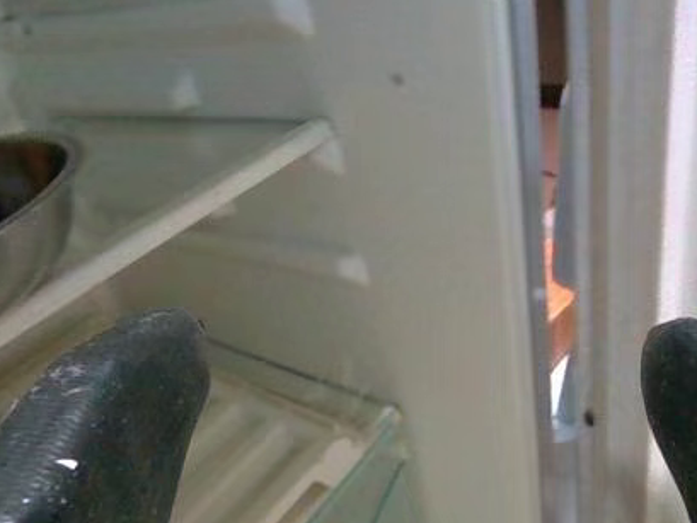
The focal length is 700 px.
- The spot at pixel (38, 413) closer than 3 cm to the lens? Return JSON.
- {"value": false}
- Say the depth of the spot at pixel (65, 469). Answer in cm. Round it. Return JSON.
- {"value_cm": 6}
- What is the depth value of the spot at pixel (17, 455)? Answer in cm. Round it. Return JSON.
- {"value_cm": 6}
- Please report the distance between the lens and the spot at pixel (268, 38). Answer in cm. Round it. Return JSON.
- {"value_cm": 31}
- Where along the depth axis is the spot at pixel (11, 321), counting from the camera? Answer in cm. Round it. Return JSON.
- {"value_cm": 22}
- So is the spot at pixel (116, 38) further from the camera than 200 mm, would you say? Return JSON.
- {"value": true}
